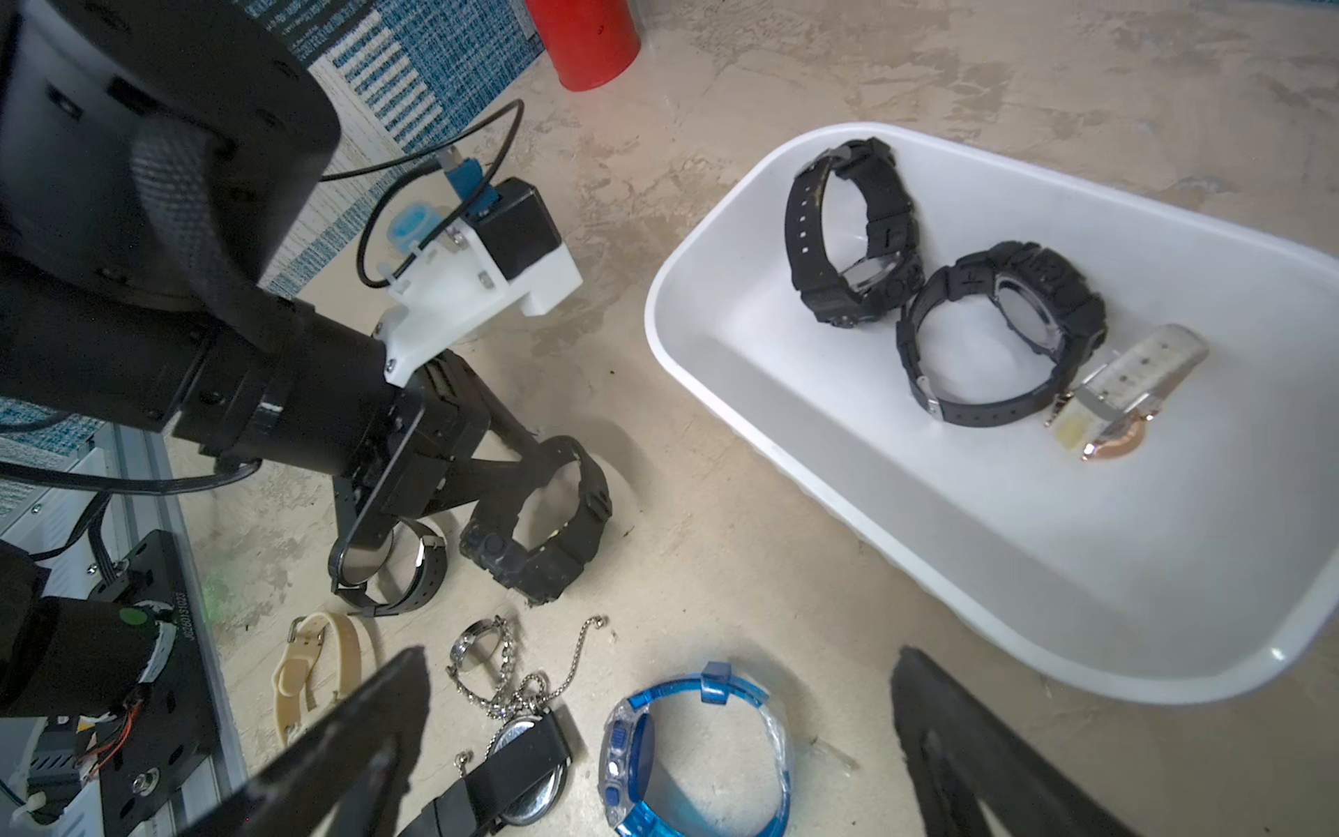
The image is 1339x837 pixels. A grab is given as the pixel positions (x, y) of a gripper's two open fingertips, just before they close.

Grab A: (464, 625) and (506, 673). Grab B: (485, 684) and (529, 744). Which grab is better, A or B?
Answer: A

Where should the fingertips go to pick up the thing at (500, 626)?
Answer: [[474, 611], [513, 665]]

